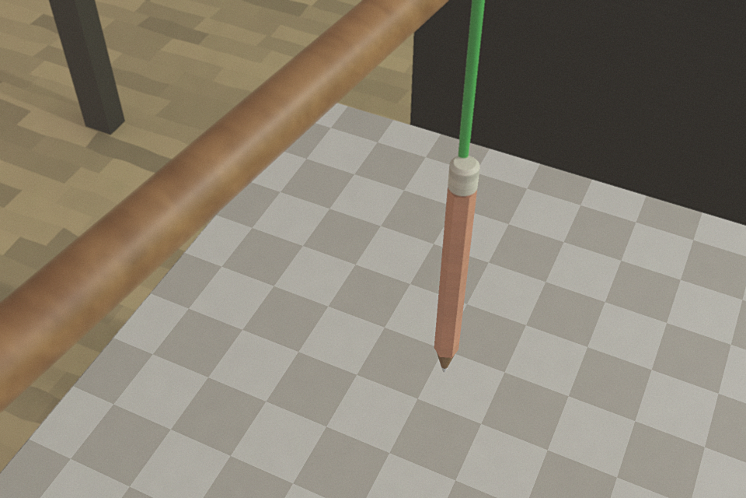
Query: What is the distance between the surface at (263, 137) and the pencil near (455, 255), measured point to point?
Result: 4.7 inches
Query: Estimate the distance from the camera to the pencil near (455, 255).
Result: 10.0 inches
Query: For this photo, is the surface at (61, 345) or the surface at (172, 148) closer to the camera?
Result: the surface at (61, 345)
